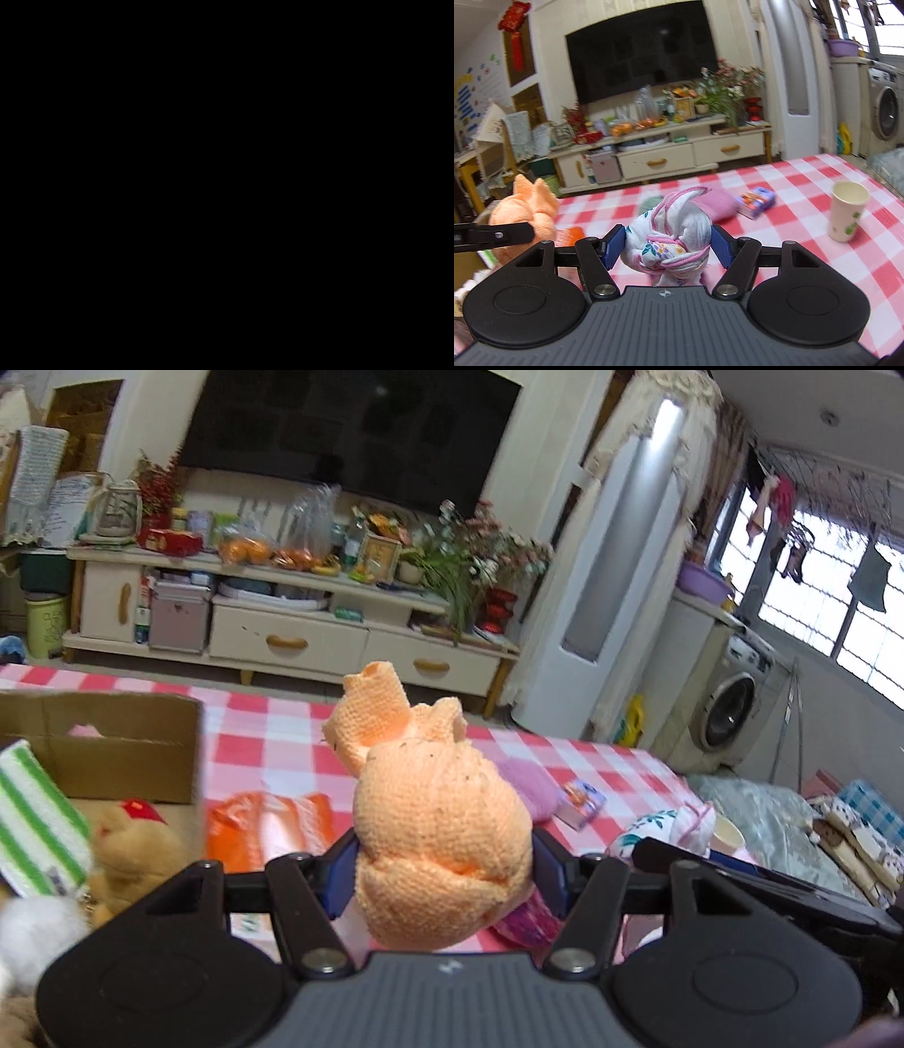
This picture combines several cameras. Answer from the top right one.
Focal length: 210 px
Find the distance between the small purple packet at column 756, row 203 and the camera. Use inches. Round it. Around 13 inches.
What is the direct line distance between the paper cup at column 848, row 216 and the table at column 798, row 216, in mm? About 116 millimeters apart.
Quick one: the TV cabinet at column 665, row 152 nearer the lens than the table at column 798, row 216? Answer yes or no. No
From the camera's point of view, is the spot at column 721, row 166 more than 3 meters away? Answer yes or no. No
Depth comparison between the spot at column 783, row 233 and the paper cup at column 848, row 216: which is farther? Looks like the spot at column 783, row 233.
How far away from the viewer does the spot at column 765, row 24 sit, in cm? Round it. I'd estimate 100 centimeters.
